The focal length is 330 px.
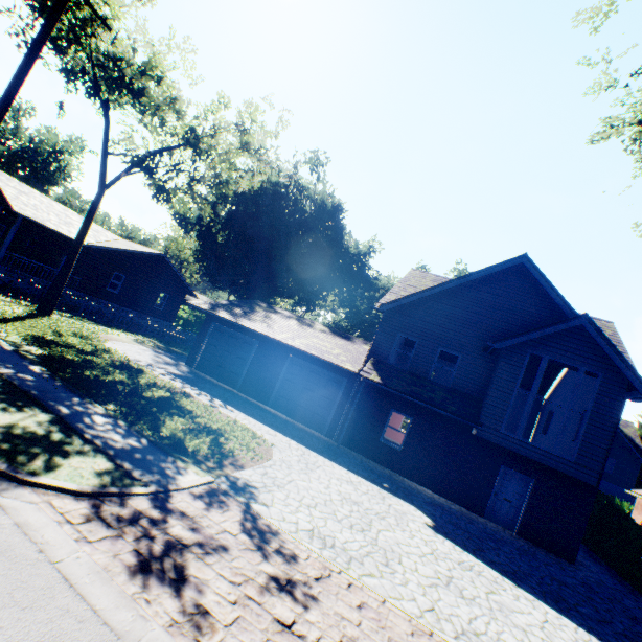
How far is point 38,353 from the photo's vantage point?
10.5 meters

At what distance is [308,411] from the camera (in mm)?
16996

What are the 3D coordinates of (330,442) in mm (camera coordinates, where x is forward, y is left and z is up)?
(15601, -448, -5710)

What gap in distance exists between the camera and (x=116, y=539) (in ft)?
14.3

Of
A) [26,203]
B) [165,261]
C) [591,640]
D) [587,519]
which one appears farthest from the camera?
[165,261]

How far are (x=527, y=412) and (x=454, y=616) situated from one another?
30.6 feet

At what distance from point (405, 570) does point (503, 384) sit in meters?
9.22

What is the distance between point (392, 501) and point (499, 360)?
763 centimetres

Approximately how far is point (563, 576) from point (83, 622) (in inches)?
532

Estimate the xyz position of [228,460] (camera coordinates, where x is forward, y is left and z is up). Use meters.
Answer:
(8.56, 2.40, -3.61)

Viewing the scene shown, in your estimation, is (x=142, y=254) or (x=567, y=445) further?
(x=142, y=254)

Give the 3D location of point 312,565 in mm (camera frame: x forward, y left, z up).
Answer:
(5640, 157, -4158)

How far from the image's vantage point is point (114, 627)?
128 inches

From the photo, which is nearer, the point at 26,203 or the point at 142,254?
the point at 26,203

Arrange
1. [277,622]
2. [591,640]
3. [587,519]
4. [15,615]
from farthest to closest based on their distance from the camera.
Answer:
[587,519] → [591,640] → [277,622] → [15,615]

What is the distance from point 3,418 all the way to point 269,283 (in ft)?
137

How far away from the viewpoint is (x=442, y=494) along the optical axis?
1432 cm

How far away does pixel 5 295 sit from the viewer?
661 inches

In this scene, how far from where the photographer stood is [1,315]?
1310 centimetres

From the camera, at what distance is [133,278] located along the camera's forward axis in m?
28.2

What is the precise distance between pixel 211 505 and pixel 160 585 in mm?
2142

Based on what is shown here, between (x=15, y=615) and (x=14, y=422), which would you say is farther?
(x=14, y=422)

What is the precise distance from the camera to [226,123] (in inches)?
850
